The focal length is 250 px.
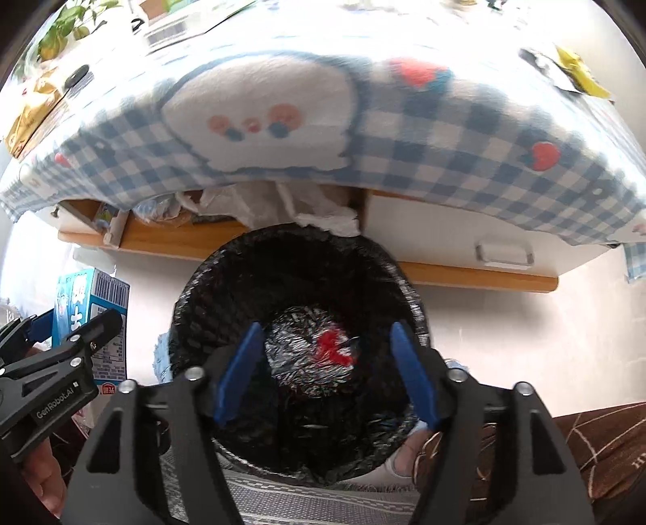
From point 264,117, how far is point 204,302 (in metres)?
0.235

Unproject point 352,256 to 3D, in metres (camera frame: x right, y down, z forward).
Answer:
(0.025, -0.007, 0.264)

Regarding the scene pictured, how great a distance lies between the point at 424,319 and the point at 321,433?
197 millimetres

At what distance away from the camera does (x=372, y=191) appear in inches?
8.36

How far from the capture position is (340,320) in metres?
0.472

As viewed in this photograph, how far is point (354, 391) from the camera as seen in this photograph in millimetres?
371

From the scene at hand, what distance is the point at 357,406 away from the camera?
0.300m

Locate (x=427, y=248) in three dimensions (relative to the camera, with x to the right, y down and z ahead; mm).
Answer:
(125, -18, 301)

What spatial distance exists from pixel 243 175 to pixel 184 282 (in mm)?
473

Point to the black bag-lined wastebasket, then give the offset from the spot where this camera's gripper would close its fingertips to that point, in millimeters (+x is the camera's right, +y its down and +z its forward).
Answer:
(408,291), offset (79, -8, 114)

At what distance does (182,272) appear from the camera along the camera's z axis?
52.5 cm

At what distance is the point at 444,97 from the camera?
0.252 ft

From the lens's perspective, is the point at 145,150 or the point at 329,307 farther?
the point at 329,307

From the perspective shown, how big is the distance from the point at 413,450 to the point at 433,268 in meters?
0.335

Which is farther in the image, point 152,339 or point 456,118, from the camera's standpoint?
point 152,339

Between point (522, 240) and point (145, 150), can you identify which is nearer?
point (145, 150)

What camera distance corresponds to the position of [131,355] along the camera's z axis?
0.463m

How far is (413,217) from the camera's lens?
0.787 feet
